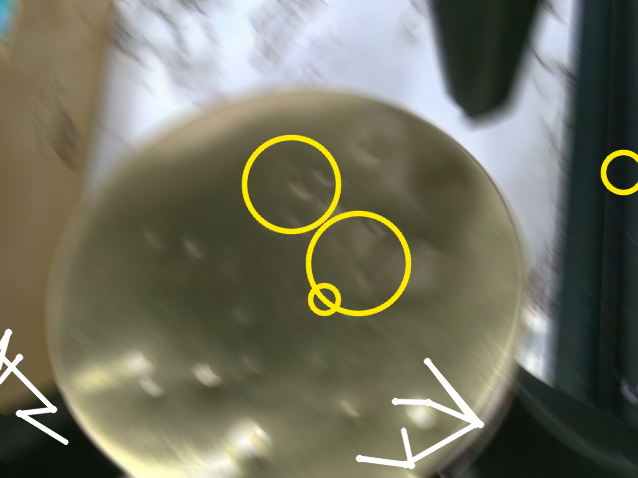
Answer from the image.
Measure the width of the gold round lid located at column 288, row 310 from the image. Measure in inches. about 3.1in
